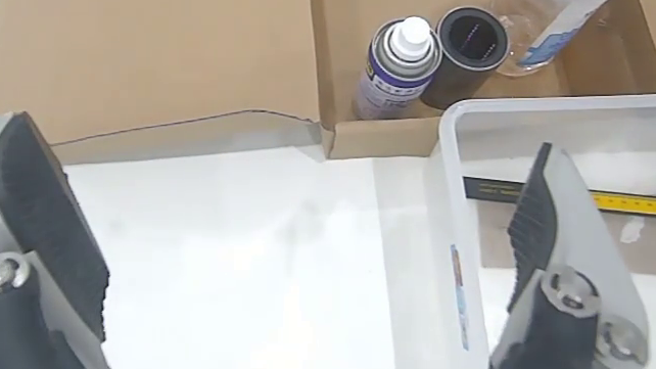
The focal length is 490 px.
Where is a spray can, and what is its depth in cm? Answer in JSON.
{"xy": [406, 47], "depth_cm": 28.9}
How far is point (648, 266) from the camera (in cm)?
34.7
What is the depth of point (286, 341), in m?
0.330
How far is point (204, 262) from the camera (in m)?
0.347
